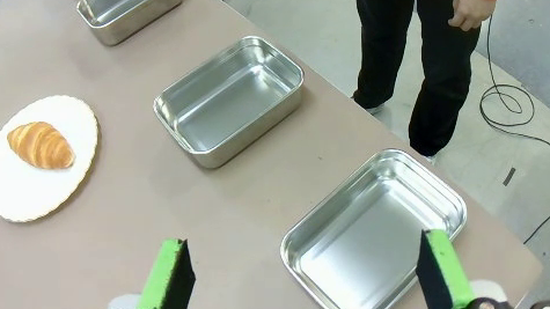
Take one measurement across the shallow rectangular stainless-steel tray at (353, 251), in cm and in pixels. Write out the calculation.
Actual span ≈ 18.4 cm
Edges: (312, 296), (434, 175)
Apparent span = √((434 − 312)² + (296 − 175)²) = 172 px
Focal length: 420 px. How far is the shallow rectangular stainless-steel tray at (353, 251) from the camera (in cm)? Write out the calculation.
Distance = focal length × actual span ÷ apparent span = 420 × 18.4 ÷ 172 = 44.9 cm
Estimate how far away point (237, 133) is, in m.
0.500
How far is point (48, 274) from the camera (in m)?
0.469
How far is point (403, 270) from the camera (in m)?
0.435
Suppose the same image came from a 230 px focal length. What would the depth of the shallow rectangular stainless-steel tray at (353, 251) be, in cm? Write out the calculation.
Distance = focal length × actual span ÷ apparent span = 230 × 18.4 ÷ 172 = 24.6 cm
